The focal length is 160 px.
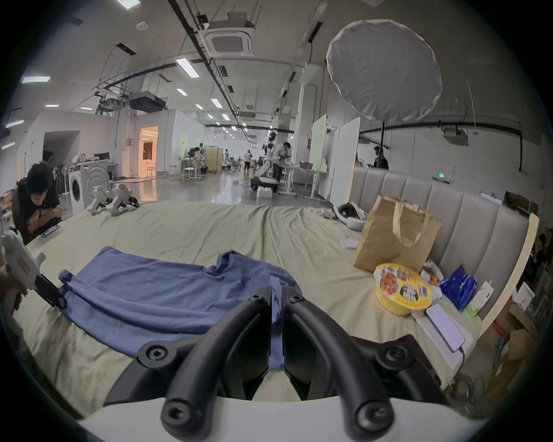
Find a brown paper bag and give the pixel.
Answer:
(394, 234)

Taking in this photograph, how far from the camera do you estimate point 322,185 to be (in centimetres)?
402.1

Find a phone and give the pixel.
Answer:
(444, 327)

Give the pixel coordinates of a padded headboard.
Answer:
(448,209)

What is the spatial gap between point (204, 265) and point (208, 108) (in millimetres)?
8227

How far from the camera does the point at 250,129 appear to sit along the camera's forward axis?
6.438 meters

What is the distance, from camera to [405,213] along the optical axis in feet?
1.131

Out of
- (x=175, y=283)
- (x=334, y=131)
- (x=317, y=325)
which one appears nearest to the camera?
(x=317, y=325)

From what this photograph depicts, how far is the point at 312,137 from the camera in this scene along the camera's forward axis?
4.169m

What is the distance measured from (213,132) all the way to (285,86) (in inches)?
145.80

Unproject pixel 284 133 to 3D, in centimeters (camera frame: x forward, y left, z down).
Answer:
(644.9, -35.4, -383.4)

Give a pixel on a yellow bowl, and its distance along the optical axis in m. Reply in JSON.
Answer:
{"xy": [401, 291], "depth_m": 0.300}

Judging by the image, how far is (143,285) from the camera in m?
0.287

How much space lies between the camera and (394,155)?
6.208m

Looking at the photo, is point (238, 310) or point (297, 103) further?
point (297, 103)

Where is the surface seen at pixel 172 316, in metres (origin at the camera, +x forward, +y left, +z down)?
(0.243, 0.204, 0.185)

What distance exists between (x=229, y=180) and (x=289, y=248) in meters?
5.247

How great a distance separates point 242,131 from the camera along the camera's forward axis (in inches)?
252.51

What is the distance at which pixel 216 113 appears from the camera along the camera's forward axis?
6165 millimetres

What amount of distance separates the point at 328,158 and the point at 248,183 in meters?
2.495

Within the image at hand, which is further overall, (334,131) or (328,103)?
(328,103)
